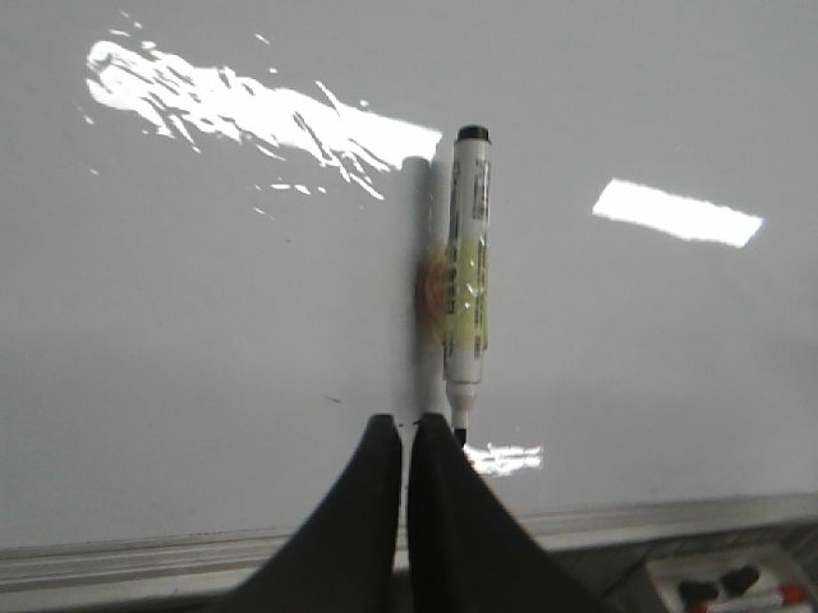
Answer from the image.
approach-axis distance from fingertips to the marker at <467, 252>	13.9 cm.
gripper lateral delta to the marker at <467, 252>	Right 2.5 cm.
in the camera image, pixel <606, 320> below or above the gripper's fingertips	Above.
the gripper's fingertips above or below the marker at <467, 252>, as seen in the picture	Below.
